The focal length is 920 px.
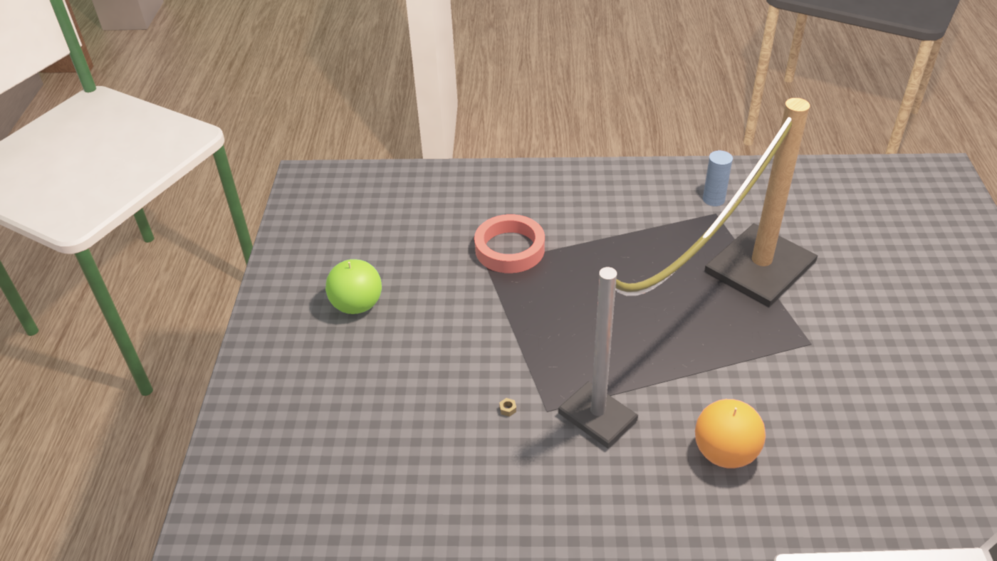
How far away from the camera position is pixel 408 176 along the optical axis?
1498 millimetres

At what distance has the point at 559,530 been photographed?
1023 millimetres

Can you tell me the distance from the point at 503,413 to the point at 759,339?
0.359 m

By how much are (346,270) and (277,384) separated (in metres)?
0.176

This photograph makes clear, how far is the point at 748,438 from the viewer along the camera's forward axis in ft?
3.378

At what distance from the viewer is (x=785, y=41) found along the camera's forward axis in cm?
306.7

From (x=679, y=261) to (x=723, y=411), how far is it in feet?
0.593

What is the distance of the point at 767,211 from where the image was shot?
123.3 centimetres

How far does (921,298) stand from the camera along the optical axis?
126.4cm

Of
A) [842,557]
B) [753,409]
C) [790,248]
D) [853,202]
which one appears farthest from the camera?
[853,202]

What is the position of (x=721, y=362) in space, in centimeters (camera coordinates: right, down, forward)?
(28.8, 10.7, 119.0)

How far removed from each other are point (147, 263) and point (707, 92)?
1.718 m

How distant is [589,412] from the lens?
44.09 inches

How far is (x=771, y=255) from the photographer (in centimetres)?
128.6

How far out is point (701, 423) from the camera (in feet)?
3.466

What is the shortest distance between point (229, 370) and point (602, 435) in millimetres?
496

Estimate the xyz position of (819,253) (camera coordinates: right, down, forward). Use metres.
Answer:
(0.467, -0.039, 1.335)

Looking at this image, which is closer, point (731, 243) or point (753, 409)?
point (753, 409)

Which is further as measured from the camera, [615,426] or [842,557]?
[615,426]

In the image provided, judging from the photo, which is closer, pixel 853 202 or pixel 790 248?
pixel 790 248

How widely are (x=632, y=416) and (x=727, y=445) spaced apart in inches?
5.01

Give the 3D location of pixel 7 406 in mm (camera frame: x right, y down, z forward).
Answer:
(-1090, 281, 2039)

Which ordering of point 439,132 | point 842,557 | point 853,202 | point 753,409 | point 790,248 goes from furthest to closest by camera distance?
point 439,132 → point 853,202 → point 790,248 → point 753,409 → point 842,557
